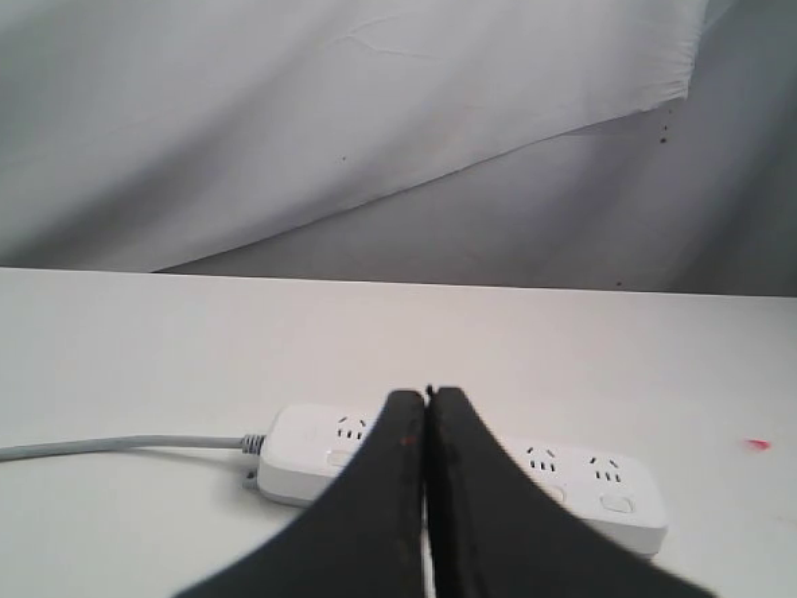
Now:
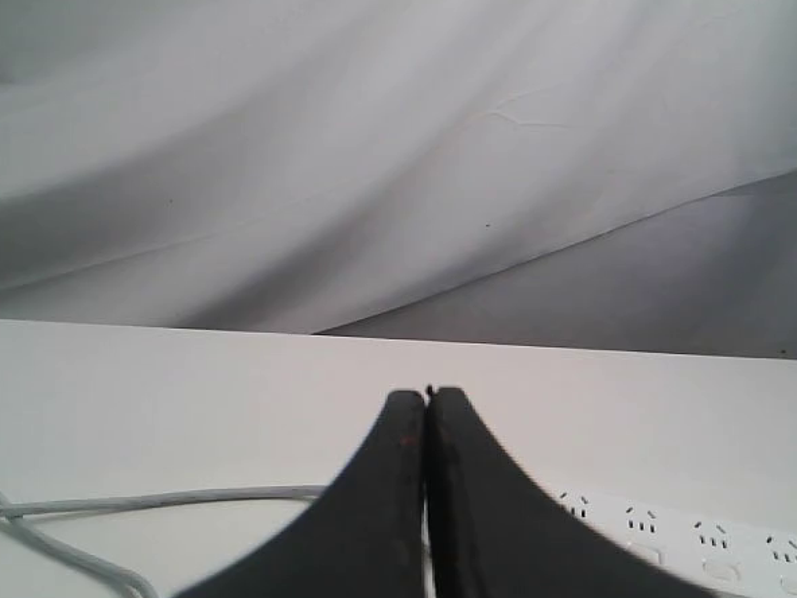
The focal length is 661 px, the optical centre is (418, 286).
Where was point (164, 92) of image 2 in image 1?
out of view
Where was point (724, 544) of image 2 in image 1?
[553, 467]
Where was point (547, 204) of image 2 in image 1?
[404, 137]
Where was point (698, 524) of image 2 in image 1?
[530, 449]
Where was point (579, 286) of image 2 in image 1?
[436, 222]
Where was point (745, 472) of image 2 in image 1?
[578, 397]
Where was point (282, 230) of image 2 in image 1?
[113, 157]
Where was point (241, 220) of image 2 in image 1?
[63, 144]
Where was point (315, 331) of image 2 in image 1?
[158, 269]
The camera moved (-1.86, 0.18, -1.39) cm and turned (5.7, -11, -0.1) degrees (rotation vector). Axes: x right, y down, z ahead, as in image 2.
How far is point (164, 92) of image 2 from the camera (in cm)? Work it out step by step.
Match in image 1: out of view, so can't triangulate
Depth by eye: about 68.2 cm
